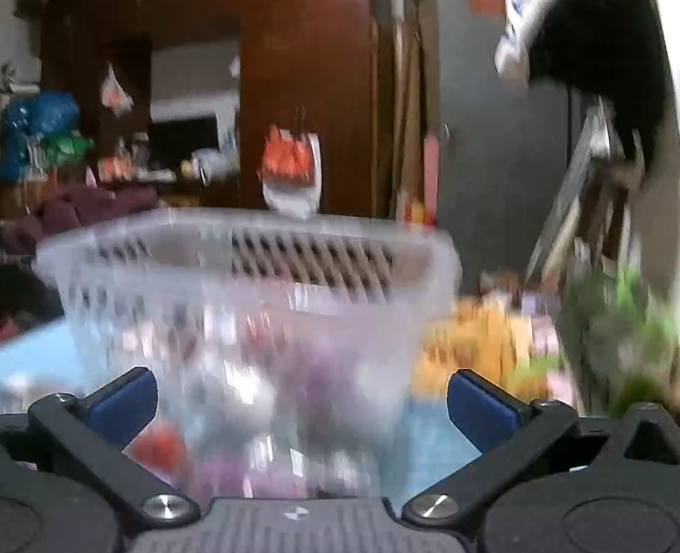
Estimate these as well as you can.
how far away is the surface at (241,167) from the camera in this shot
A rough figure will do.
253 cm, roughly.
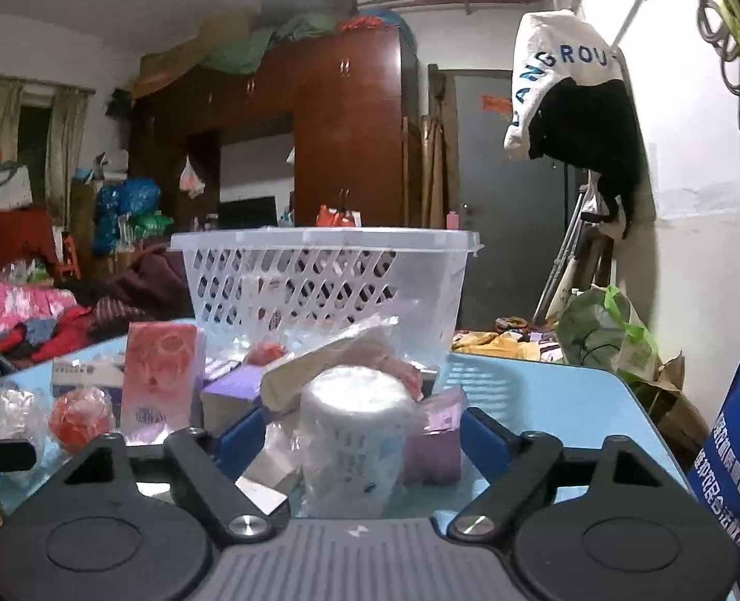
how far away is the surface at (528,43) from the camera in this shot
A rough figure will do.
99 cm, roughly.
